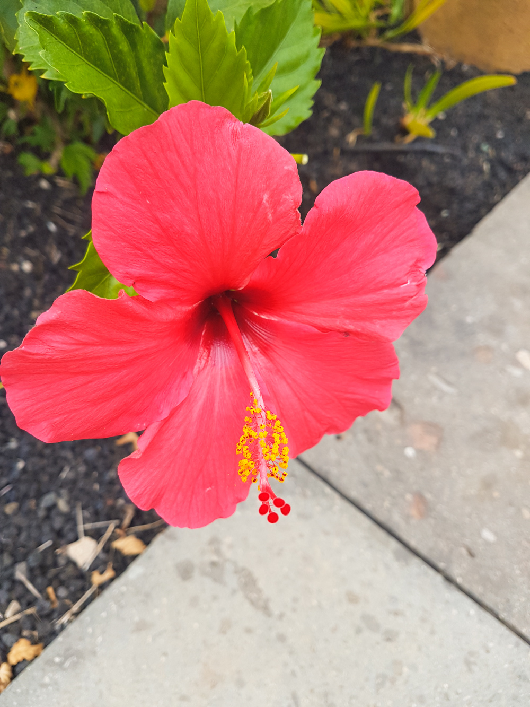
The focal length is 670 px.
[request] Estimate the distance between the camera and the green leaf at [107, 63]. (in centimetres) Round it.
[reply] Approx. 19 centimetres.
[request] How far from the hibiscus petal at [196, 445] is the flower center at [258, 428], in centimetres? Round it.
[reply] Approx. 2 centimetres.
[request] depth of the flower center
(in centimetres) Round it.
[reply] Approx. 19 centimetres.
